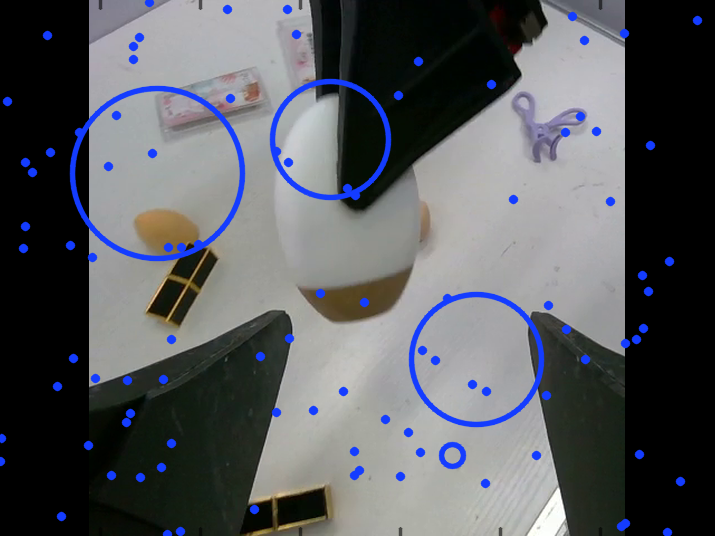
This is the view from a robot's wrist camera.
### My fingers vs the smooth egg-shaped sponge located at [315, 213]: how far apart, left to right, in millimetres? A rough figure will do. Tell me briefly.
38 mm to the left or so.

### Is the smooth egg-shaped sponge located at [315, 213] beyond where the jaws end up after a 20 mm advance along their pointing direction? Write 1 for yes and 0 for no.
1

